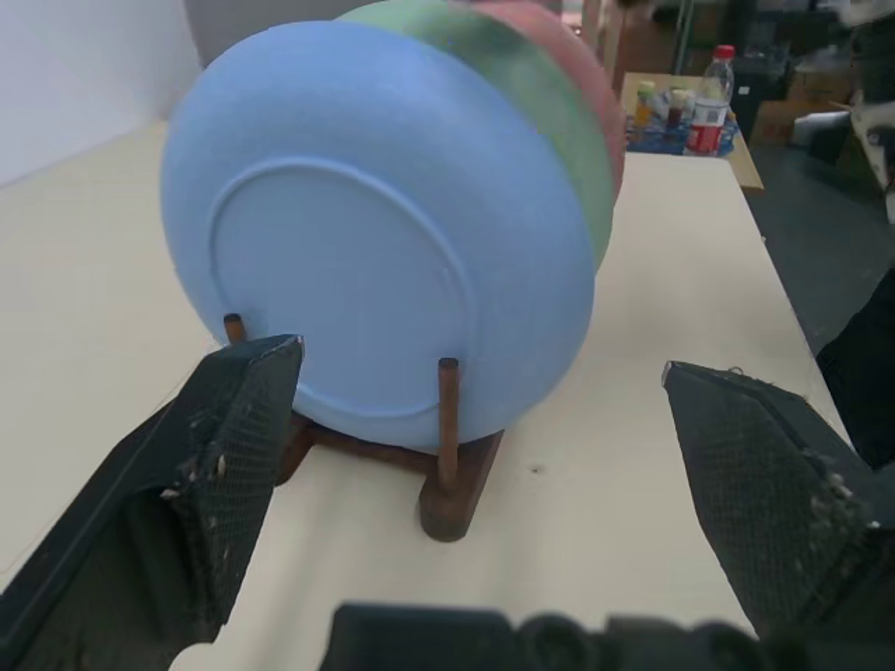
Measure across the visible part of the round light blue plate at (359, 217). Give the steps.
True size ≈ 15.5 cm
Opposite edges: (203, 75), (549, 389)
Size in the image = sqrt((549 - 203)^2 + (389 - 75)^2) = 467 px
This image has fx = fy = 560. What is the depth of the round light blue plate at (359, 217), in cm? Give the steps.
Depth = focal length * true size / size in the image = 560 * 15.5 / 467 = 18.6 cm
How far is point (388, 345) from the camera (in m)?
0.195
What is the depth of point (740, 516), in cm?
7.8
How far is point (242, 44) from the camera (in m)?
0.168
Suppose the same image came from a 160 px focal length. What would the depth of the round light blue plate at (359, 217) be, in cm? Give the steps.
Depth = focal length * true size / size in the image = 160 * 15.5 / 467 = 5.3 cm
